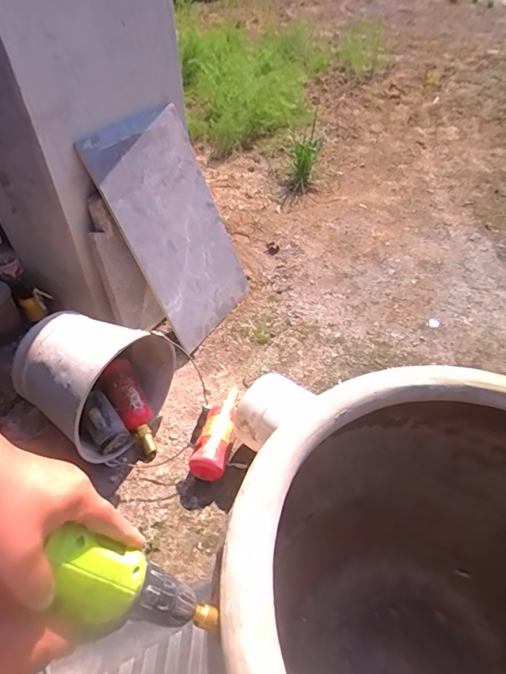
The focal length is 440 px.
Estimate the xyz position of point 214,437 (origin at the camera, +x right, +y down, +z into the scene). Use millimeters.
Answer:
(-87, 225, 984)

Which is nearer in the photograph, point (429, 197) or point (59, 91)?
point (59, 91)

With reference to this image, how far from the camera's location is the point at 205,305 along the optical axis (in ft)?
4.205

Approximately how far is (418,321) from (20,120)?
3.618 ft

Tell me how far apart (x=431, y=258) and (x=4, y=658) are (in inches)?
59.71

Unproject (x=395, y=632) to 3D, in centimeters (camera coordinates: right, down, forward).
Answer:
(23.7, 49.2, 73.0)

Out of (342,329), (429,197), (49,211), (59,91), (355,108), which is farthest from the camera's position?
(355,108)

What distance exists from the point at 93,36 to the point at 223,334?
0.772 m

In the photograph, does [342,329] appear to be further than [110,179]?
Yes

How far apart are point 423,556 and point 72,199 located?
1.035 metres

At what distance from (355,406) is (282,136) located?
191.8cm

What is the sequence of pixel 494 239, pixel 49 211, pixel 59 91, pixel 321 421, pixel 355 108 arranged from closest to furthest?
1. pixel 321 421
2. pixel 59 91
3. pixel 49 211
4. pixel 494 239
5. pixel 355 108

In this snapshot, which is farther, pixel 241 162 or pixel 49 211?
pixel 241 162

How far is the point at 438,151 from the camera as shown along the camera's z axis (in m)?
2.033

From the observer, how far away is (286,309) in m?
1.352

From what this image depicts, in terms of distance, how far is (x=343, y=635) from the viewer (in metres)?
0.737

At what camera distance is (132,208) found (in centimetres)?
108.5

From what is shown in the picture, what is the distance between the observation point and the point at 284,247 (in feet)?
5.244

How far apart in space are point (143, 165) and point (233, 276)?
1.389 ft

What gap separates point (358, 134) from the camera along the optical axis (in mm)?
2307

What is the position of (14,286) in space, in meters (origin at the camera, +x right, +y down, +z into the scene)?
(-0.646, -0.136, 1.187)

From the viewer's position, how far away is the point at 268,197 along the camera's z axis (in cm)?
183.9

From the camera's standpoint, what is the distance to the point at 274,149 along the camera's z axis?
210.8cm
